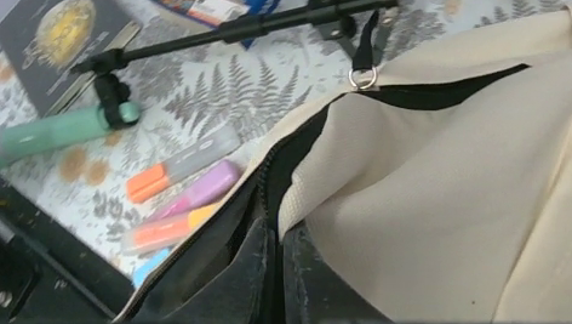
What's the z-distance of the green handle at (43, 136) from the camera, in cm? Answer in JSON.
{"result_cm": 54.5}
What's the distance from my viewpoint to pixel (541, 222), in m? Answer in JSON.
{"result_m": 0.239}
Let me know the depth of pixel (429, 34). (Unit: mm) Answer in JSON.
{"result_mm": 416}
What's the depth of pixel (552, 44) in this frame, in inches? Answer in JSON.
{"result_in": 10.4}
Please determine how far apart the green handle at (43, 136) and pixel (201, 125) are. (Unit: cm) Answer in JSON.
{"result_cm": 18.5}
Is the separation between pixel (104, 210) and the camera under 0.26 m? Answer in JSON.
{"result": false}
